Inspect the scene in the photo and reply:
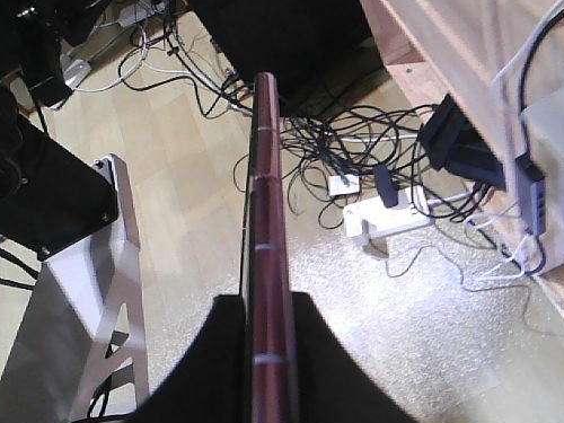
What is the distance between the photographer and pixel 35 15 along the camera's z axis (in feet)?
1.162

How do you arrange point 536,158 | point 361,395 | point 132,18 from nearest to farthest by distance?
1. point 361,395
2. point 536,158
3. point 132,18

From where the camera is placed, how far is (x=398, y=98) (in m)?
1.404

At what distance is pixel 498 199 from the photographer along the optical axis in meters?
1.066

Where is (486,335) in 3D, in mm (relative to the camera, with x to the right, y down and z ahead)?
(386, 234, 1085)

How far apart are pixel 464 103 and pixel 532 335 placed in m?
0.518

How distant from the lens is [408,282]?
3.899 ft

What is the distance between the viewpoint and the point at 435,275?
3.851 feet

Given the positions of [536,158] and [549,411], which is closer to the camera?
[536,158]

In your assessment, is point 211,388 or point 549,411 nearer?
point 211,388

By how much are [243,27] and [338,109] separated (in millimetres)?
331

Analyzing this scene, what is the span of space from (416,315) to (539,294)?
22.9 cm

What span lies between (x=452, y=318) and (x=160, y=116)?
42.69 inches

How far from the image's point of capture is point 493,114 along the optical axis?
0.654 m

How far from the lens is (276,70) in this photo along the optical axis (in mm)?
1446

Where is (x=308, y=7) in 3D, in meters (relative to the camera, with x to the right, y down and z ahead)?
(0.065, -0.495, 1.347)

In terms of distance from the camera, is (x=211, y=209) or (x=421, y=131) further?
(x=211, y=209)

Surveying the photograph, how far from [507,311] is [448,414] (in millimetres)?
222

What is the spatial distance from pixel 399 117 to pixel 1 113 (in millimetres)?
1054

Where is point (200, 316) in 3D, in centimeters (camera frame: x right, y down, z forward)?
(-19.8, 25.5, 135.8)

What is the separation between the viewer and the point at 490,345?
107.4cm

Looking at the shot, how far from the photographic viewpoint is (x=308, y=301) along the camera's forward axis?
0.380 feet

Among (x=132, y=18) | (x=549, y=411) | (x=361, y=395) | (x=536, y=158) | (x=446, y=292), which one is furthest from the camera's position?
(x=132, y=18)
